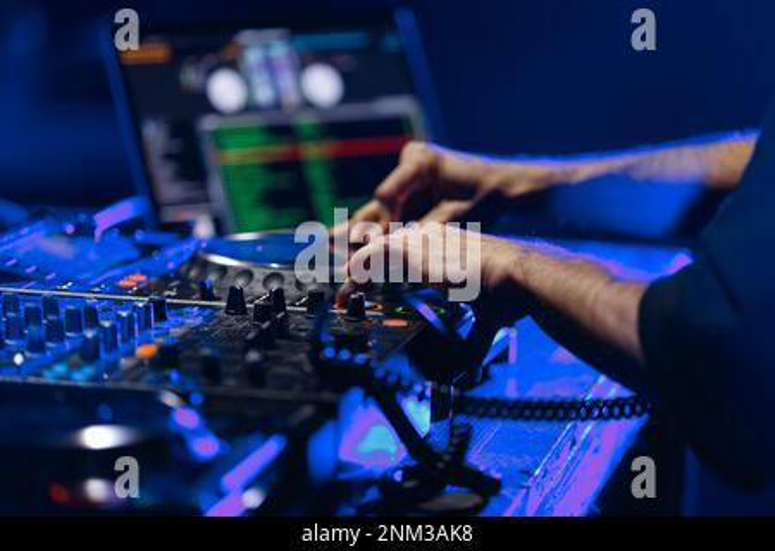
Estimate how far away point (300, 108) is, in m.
2.08
